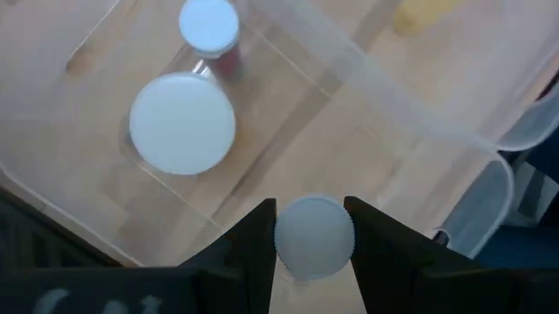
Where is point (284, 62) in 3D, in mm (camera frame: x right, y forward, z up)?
(3, 200, 65)

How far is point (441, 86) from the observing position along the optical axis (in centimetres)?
21.1

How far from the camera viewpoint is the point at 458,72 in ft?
0.692

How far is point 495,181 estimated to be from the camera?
21.8 centimetres

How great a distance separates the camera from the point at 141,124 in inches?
4.89

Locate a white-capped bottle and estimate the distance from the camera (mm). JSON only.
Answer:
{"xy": [313, 237], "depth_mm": 92}

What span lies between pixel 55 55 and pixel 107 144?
65 mm

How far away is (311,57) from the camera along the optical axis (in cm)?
20.2

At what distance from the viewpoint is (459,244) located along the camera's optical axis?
0.218 metres

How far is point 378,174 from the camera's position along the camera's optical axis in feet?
0.690

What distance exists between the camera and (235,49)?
165 millimetres

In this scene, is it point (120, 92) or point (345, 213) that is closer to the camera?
point (345, 213)

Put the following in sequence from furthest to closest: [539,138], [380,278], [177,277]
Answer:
[539,138]
[380,278]
[177,277]

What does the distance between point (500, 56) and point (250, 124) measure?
194 millimetres

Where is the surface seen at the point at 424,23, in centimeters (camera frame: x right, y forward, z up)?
(9.6, 18.9, 8.8)

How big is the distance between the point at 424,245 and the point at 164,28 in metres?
0.199

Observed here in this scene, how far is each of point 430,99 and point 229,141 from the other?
0.160 meters

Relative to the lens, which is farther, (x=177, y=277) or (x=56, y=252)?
(x=56, y=252)
